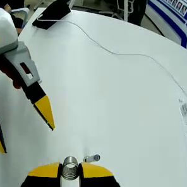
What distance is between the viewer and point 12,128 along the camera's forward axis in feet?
0.736

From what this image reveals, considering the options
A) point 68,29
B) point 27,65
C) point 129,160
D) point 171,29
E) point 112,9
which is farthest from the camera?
point 171,29

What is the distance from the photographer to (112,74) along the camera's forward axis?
377 millimetres

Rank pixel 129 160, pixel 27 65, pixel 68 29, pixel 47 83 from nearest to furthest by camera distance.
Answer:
pixel 27 65
pixel 129 160
pixel 47 83
pixel 68 29

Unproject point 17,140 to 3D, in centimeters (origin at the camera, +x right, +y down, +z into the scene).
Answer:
(-14.5, 9.2, 21.5)

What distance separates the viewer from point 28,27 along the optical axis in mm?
416

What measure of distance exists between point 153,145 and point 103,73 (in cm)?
23.6

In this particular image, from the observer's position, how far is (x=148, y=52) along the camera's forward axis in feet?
1.690

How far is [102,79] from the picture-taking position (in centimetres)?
35.8

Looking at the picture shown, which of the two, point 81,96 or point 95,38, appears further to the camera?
point 95,38

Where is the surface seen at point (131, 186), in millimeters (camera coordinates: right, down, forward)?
(92, 194, 228)

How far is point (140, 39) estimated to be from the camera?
0.565 meters

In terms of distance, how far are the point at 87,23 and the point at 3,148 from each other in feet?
1.785

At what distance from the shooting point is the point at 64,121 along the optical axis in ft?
0.873

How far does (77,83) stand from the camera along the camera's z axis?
12.91 inches

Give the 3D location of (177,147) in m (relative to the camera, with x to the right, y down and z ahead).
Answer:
(0.253, 0.149, 0.310)

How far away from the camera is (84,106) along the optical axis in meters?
0.299

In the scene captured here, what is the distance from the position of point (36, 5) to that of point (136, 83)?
2699mm

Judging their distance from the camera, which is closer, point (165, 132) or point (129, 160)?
point (129, 160)

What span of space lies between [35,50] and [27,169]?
0.323 metres

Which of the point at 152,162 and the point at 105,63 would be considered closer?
the point at 152,162

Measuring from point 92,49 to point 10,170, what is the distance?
40.2 cm

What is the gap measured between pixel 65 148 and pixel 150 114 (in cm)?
24.2
